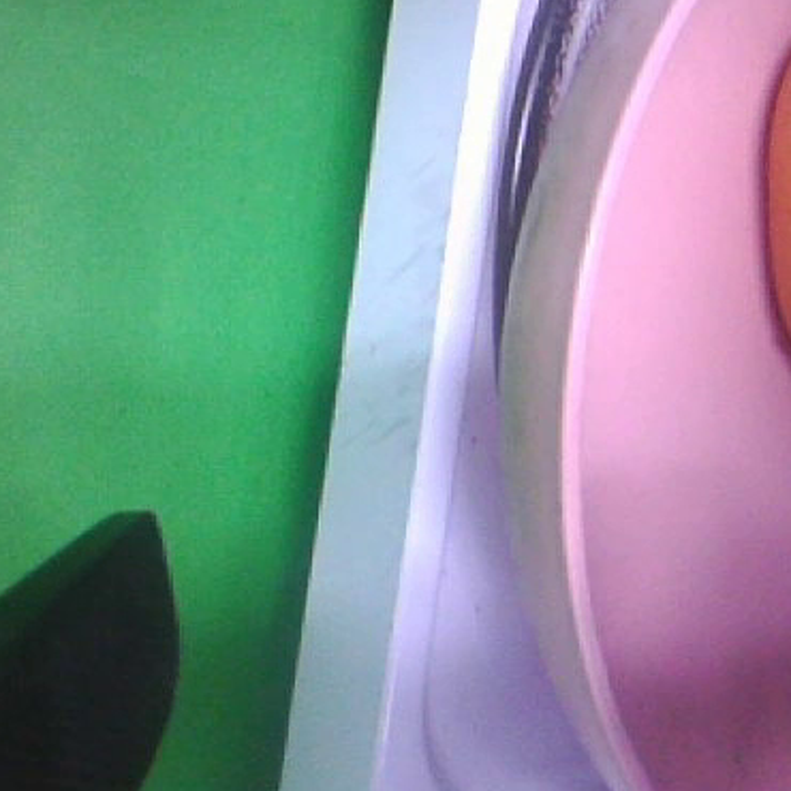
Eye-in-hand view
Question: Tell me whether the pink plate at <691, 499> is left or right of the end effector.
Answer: Right, I think.

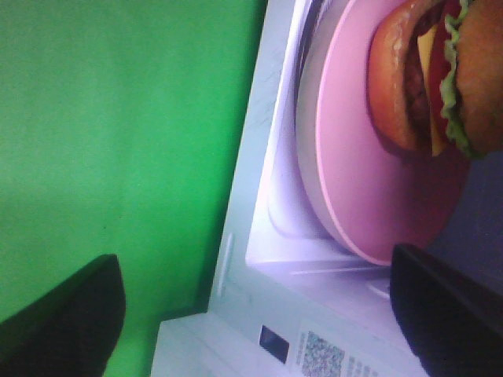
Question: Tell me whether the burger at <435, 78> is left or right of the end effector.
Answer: Right, I think.

